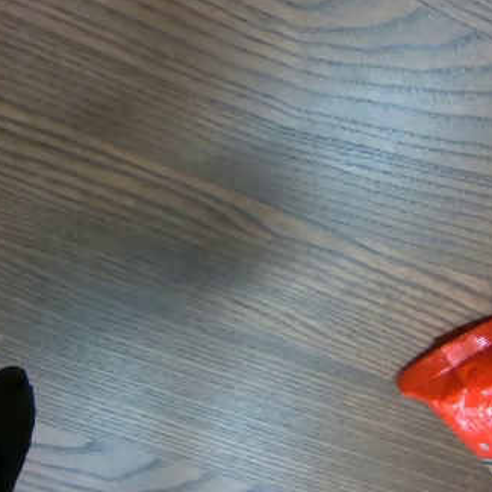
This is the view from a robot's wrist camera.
Operator: How far away from the fingertips is the packet in centimeters? A rough figure will do. Say it as you would aloud.
Robot: twenty-one centimetres
